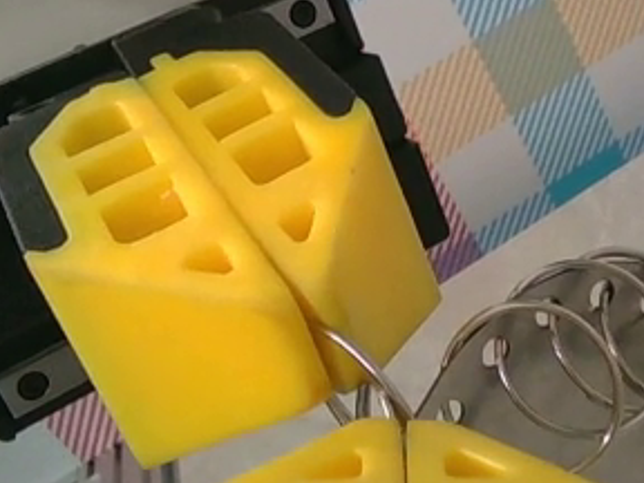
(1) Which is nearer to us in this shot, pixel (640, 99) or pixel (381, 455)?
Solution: pixel (381, 455)
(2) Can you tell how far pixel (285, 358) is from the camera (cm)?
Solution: 10.2 cm
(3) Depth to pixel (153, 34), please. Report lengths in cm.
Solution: 15.5 cm
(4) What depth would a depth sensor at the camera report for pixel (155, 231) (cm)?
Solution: 12.0 cm
